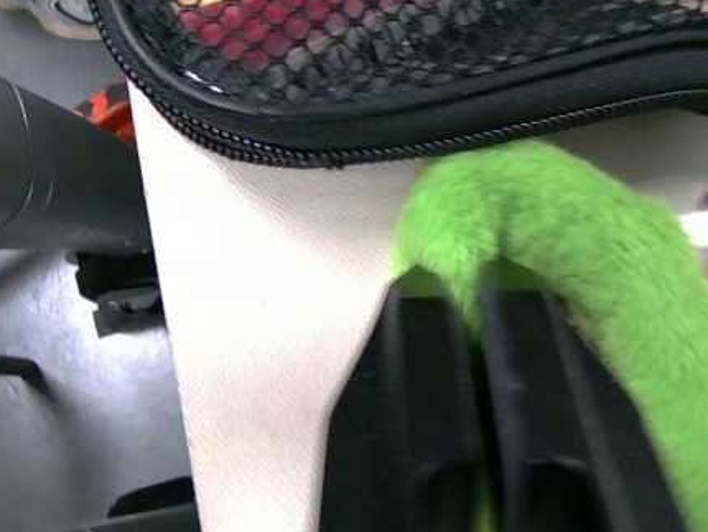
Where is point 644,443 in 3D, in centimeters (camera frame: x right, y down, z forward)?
(2.9, 1.8, 6.5)

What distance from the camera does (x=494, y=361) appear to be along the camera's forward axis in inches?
2.78

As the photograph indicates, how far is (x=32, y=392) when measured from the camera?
2.777 feet

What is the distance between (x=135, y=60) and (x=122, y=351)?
2.600 ft

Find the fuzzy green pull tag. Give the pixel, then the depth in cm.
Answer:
(634, 289), 9.1 cm

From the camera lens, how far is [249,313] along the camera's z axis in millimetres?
130

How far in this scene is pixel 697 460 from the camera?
3.55 inches

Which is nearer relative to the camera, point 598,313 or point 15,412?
point 598,313

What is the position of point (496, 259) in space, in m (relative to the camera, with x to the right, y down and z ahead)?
(0.019, -0.001, 0.086)

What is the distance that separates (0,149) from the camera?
0.345m

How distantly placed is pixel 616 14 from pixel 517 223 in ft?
0.142

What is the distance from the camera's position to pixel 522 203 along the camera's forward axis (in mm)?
95

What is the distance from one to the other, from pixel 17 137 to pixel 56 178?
0.036 metres

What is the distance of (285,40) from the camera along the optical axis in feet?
0.357

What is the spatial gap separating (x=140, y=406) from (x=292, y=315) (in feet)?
2.513

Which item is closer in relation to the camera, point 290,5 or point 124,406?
point 290,5

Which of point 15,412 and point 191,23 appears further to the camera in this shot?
point 15,412

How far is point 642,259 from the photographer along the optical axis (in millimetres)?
91
